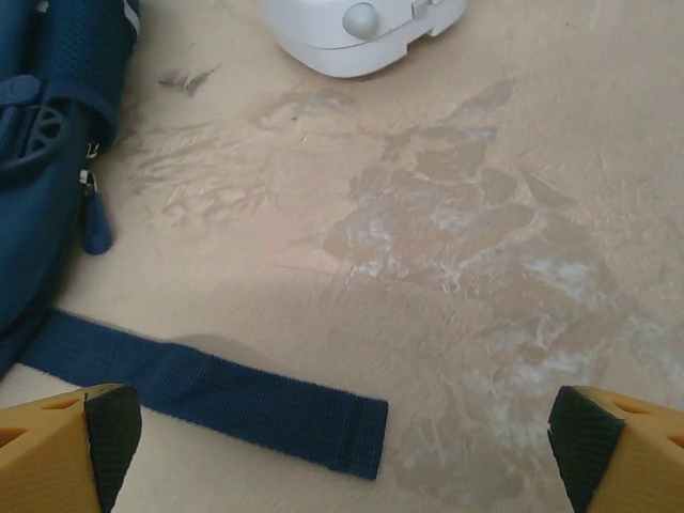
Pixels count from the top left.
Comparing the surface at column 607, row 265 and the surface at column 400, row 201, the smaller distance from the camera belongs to the surface at column 607, row 265.
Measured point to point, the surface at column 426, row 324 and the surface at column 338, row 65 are 12.2cm apart.
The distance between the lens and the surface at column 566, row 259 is 15.0cm.
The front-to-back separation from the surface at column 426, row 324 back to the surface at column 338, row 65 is 4.1cm.
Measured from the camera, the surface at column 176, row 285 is 17.0cm away.
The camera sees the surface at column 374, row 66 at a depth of 19.0cm.
